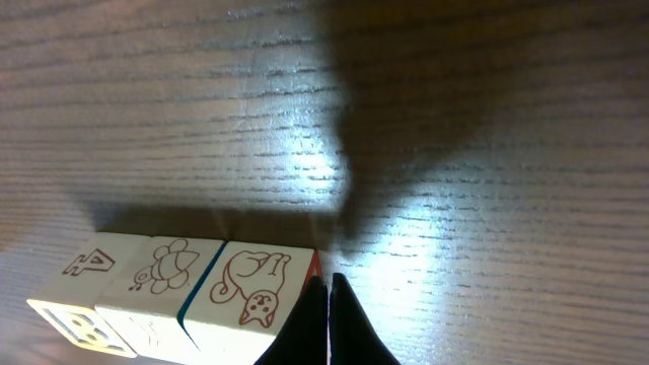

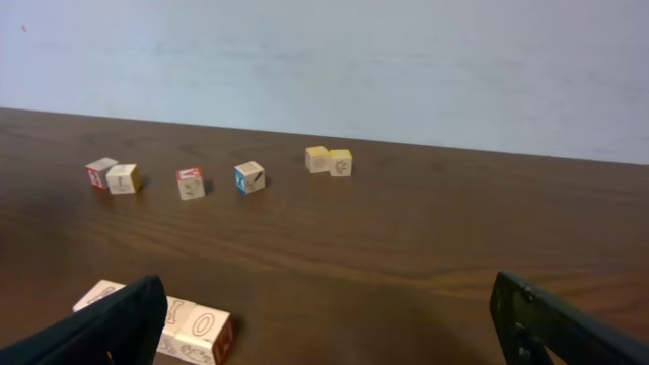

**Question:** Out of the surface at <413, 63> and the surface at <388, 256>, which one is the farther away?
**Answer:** The surface at <413, 63>.

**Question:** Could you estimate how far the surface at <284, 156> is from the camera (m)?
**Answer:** About 0.532 m.

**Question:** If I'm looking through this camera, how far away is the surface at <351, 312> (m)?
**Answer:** About 0.284 m.

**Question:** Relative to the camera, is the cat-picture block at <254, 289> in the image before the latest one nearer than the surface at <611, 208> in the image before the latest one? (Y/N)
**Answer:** N.

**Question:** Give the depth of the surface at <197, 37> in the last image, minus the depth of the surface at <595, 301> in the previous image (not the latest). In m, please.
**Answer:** 0.467 m.

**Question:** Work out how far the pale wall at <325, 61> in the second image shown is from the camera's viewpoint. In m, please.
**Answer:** About 0.533 m.

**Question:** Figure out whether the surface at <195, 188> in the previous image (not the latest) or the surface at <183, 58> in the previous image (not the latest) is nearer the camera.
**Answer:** The surface at <183, 58> in the previous image (not the latest).

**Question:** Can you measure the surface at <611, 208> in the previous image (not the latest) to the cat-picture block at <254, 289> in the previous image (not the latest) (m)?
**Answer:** About 0.088 m.

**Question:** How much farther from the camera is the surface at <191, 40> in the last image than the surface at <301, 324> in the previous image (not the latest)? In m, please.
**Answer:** 0.492 m.

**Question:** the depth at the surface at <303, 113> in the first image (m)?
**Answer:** About 0.074 m.

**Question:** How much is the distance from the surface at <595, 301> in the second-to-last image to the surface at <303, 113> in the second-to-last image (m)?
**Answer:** About 0.091 m.

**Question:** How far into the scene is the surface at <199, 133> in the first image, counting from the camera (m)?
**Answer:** About 0.086 m.

